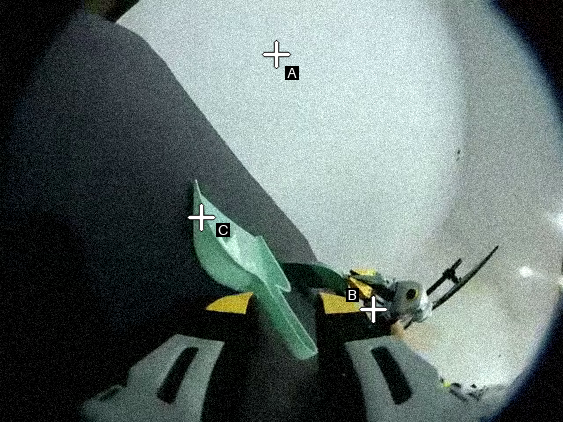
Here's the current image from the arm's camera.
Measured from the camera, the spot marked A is 44.7 cm away.
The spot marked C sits 14.6 cm from the camera.
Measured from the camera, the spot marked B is 28.8 cm away.
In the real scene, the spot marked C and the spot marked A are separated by 59.8 cm, point to point.
